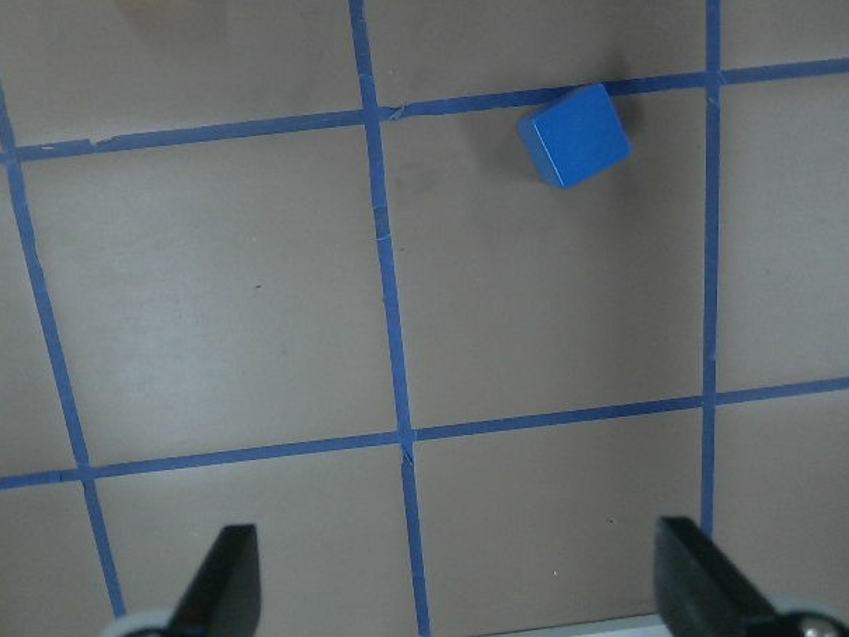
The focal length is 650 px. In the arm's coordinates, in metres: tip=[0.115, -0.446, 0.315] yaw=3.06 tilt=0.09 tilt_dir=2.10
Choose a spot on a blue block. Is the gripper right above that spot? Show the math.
Blue block: at (574, 139)
Spot straight below the gripper: (402, 305)
Error right in the image ~ 0.107 m
Error up in the image ~ 0.112 m
Image right, in the arm's axes = (cos(yaw), sin(yaw)) = (cos(3.06), sin(3.06)) = (-0.997, 0.082)
Image up, in the arm's axes = (-sin(yaw), cos(yaw)) = (-0.082, -0.997)
Move = error right * image right + error up * image up = 0.107 * (-0.997, 0.082) + 0.112 * (-0.082, -0.997) = (-0.116, -0.103) m
New position = tip + move = (0.115, -0.446) + (-0.116, -0.103) = (-0.001, -0.549) m
Length of the move = sqrt((-0.116)**2 + (-0.103)**2) = 0.155 m
Lined up (within 0.02 m)? 0.155 >= 0.02, so no
